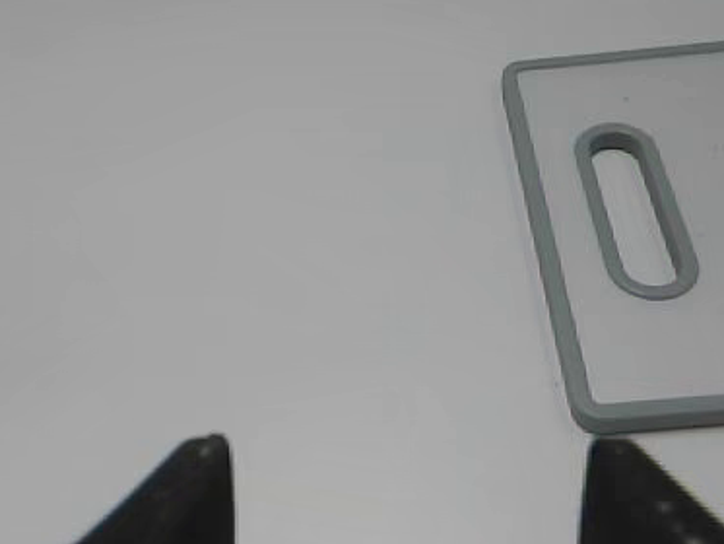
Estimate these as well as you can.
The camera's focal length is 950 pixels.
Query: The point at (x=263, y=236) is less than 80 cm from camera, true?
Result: yes
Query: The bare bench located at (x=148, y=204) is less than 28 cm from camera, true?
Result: no
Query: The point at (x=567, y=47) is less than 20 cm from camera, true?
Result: no
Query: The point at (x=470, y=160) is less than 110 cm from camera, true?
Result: yes
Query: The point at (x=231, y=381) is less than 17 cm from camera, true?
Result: no
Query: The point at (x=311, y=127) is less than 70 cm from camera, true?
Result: yes
